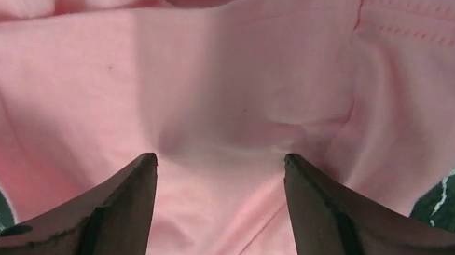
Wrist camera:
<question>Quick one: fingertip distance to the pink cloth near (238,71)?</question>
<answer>3.7cm.</answer>
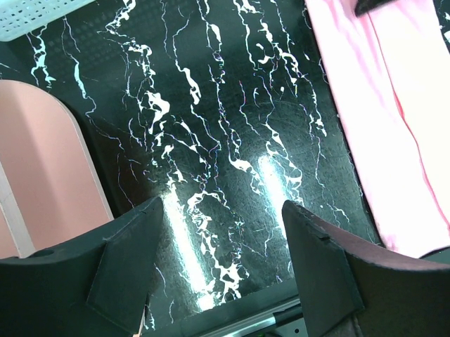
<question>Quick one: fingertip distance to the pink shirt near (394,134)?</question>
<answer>34.9cm.</answer>
